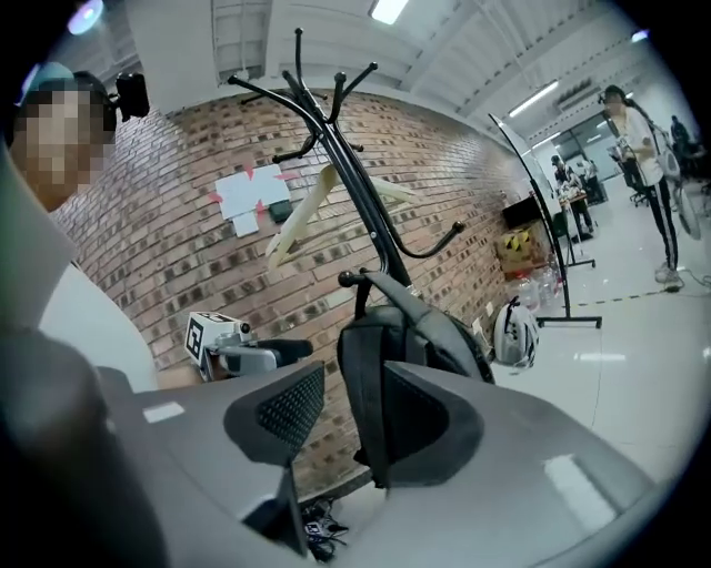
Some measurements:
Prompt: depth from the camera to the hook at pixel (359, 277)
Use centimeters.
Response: 21.8 cm

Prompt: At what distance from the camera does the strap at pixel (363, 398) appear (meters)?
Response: 0.231 m

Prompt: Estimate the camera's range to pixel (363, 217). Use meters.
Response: 0.291 m

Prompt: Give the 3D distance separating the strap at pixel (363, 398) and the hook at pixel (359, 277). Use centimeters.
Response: 18.9 cm

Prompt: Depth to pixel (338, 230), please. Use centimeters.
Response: 38.1 cm

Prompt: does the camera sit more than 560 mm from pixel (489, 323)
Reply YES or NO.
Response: YES

